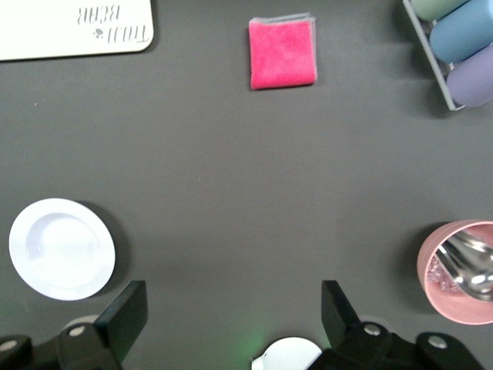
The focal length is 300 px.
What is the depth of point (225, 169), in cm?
59.3
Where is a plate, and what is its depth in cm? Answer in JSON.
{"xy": [62, 247], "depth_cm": 62.4}
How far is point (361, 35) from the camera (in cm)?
53.8
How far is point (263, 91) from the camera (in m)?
0.562
